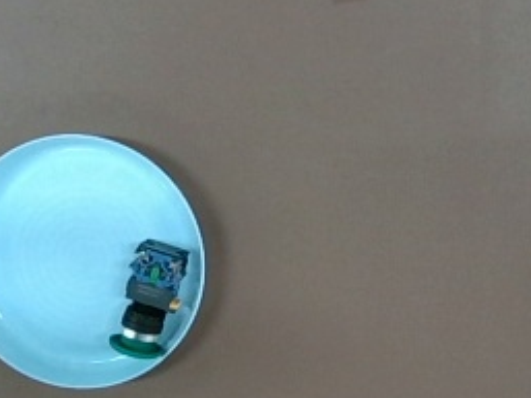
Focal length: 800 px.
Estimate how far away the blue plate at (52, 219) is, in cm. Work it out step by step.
Physical size ~ 18.3 cm
Edge pixels: (77, 135), (77, 386)
Size in the image = 386 - 135 = 251 px
Depth = focal length * physical size / size in the image = 800 * 18.3 / 251 = 58.3 cm
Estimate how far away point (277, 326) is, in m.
0.583
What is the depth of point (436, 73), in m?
0.557
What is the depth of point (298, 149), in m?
0.569
